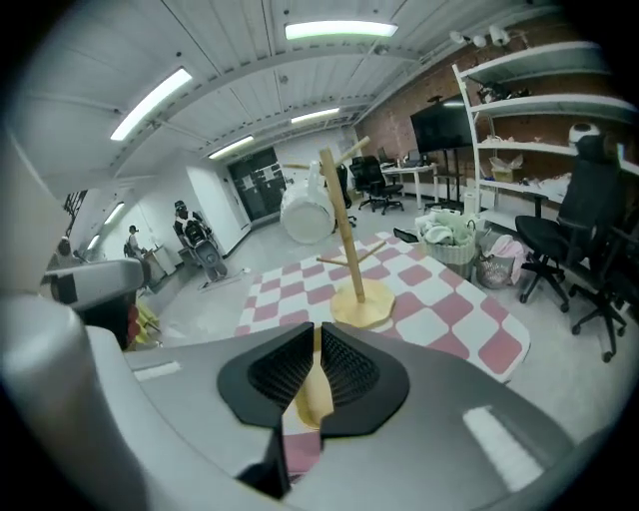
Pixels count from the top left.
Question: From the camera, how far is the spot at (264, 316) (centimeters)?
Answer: 41.3 cm

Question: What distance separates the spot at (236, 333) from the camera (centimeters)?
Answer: 37.4 cm

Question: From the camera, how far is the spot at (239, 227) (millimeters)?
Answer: 4612 mm

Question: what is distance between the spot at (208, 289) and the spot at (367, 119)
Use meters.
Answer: 5.927 m

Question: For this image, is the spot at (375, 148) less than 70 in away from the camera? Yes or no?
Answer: no

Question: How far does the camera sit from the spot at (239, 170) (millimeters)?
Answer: 4656 mm

